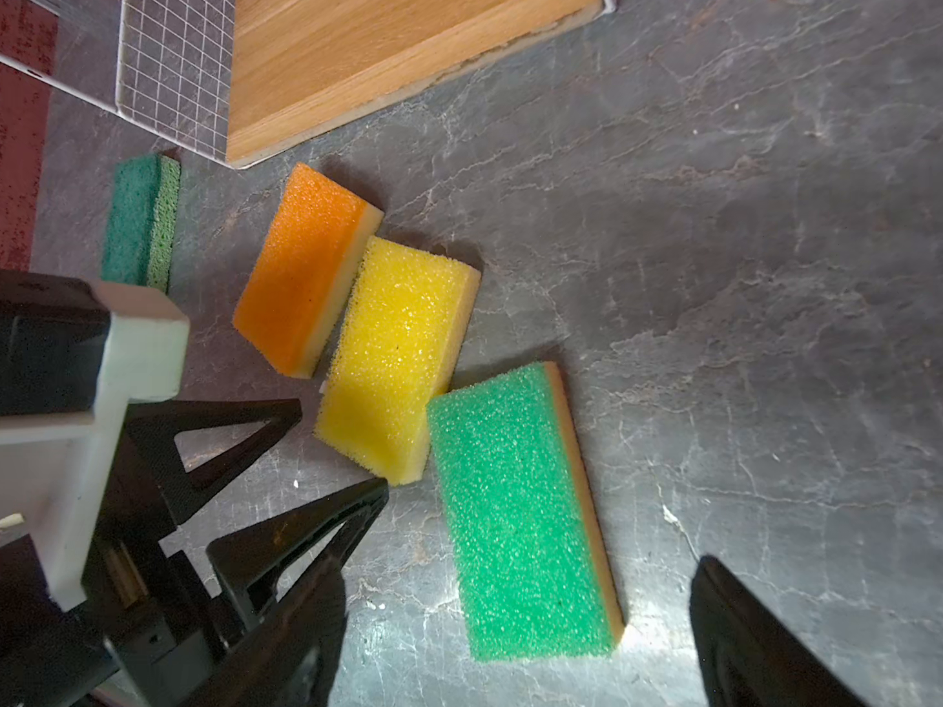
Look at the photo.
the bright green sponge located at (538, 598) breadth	2.8 inches
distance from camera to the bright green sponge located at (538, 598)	7.4 inches
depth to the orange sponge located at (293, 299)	10.9 inches
